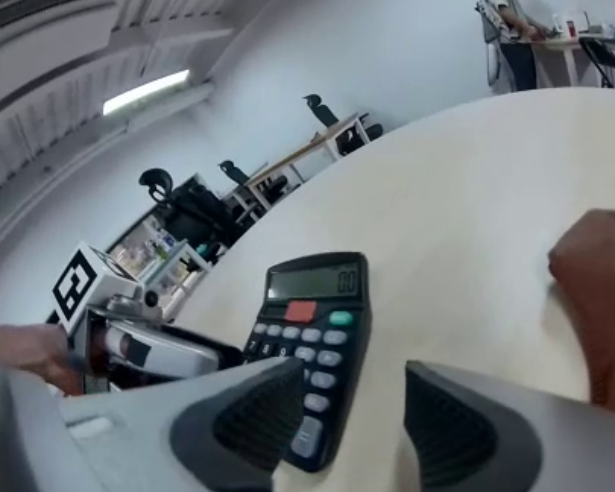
- How much distance separates the camera from the point at (363, 321)?
A: 96mm
B: 58mm
C: 160mm
D: 266mm
- C
- Checking: how far is the point at (331, 113) from my camera right now?
A: 1621mm
B: 2679mm
C: 4426mm
- B
- Report the depth value at the point at (471, 189).
A: 375mm
B: 214mm
- B
- Check if the point at (210, 108) is closer to camera than the point at (447, 231).
A: Yes
B: No
- B
- Along the viewing direction, how far away is the point at (366, 454)?
A: 103mm
B: 68mm
C: 157mm
- A
- Find the distance between the point at (504, 261) and the camera.
A: 89mm
B: 59mm
C: 39mm
D: 134mm
- D
